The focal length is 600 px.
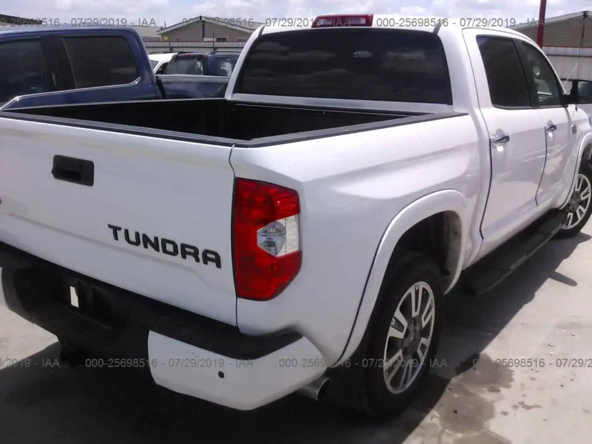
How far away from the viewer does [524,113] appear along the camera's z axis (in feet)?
13.1

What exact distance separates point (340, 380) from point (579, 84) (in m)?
3.47

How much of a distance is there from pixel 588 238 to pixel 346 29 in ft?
13.1

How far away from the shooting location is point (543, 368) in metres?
3.69

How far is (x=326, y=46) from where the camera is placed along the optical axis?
3.82m

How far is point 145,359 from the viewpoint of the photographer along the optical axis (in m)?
2.25

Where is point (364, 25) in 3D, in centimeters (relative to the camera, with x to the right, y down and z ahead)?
(41, -118, 364)

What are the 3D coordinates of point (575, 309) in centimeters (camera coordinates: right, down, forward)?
(207, 65, 456)

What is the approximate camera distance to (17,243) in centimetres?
293

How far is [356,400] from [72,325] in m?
1.33

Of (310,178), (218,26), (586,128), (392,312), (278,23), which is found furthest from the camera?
(218,26)

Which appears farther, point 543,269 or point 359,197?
point 543,269

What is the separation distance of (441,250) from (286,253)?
1.47 m

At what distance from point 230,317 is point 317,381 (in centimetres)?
55

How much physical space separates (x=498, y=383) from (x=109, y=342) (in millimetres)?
2236

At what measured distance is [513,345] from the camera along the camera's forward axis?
156 inches

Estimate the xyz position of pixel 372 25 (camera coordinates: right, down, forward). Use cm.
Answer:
(45, -117, 361)

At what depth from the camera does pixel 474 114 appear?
11.0 feet

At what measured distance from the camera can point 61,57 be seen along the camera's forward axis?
570 cm

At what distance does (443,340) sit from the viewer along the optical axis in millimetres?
4004

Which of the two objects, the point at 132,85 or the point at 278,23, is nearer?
the point at 278,23

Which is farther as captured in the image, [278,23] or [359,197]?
[278,23]

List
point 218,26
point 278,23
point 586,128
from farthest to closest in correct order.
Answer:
1. point 218,26
2. point 586,128
3. point 278,23
